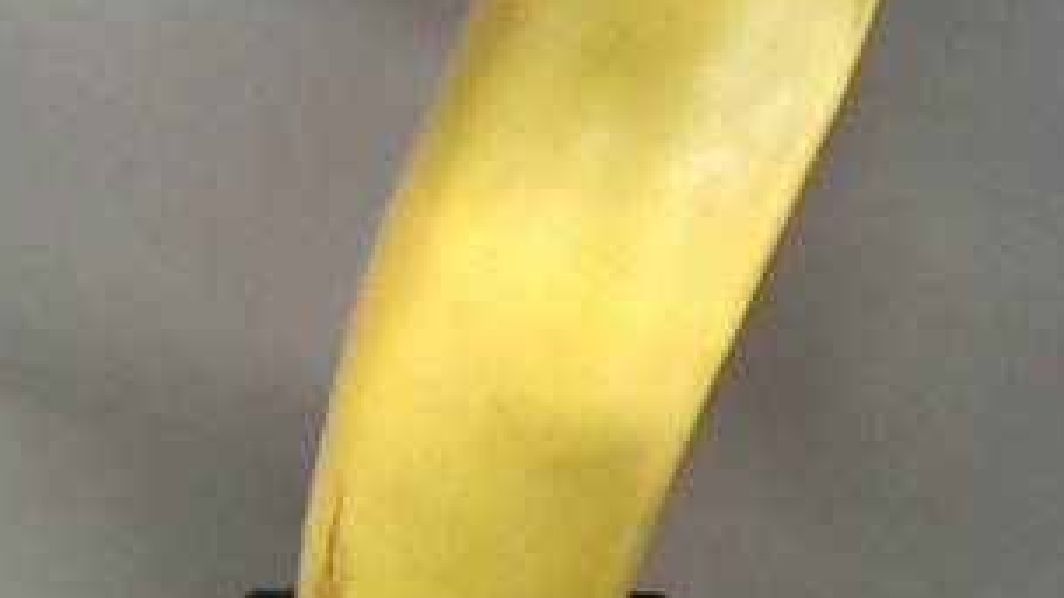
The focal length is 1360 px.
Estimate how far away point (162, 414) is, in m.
0.215
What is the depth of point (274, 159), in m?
0.201
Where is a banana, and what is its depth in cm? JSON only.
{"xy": [652, 57], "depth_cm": 11.5}
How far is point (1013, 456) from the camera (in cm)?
21.3
